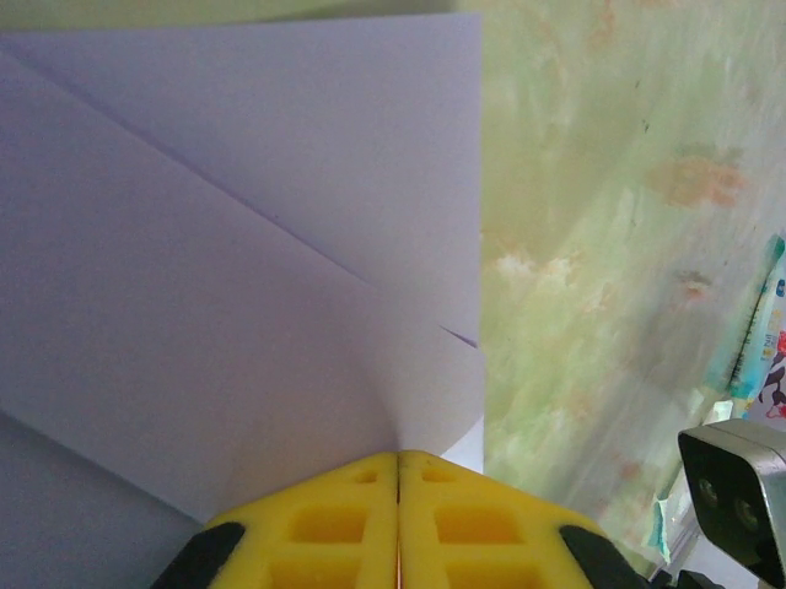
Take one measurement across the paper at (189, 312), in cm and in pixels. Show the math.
True size ≈ 3.4 cm
Opposite edges: (95, 462), (253, 212)
Size in pixels = √((253 - 95)² + (462 - 212)²) = 296 px
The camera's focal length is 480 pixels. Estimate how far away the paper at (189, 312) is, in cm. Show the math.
Depth = focal length · true size / size in pixels = 480 · 3.4 / 296 = 5.5 cm
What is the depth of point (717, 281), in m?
0.274
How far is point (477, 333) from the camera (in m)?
0.104
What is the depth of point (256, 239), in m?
0.061
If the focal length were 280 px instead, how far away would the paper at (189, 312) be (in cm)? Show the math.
Depth = focal length · true size / size in pixels = 280 · 3.4 / 296 = 3.2 cm
